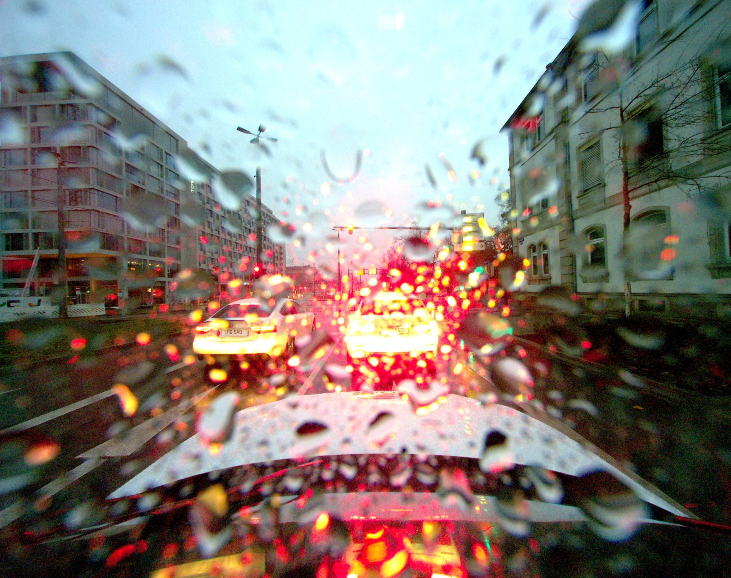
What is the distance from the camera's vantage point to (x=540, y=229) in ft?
50.7

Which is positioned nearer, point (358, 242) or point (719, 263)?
point (719, 263)

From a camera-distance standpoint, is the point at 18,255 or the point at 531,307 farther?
the point at 18,255

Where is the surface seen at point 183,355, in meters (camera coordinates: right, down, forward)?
(-3.71, 1.34, 5.43)

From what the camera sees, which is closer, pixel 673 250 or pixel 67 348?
pixel 67 348

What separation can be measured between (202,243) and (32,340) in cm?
5866

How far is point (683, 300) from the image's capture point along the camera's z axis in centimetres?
852

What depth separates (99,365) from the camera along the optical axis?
5.74 m

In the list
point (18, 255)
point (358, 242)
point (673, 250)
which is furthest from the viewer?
point (358, 242)

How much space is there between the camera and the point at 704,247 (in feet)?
26.2

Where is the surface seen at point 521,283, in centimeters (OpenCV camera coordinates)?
(980, -23, 1779)

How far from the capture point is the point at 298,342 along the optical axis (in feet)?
22.4

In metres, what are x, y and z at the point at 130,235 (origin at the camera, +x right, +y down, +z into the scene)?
(-40.03, -8.49, 45.64)

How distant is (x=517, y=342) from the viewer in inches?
300

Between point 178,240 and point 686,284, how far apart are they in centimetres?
7018

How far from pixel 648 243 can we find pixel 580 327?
572 cm

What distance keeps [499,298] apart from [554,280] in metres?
3.15

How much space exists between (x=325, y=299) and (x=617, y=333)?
41123mm

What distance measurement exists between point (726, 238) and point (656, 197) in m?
2.39

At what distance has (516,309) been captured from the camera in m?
16.5

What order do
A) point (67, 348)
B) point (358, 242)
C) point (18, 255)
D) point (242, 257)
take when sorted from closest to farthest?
point (67, 348) < point (18, 255) < point (358, 242) < point (242, 257)

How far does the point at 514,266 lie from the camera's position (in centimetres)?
1550

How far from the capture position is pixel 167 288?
5362cm
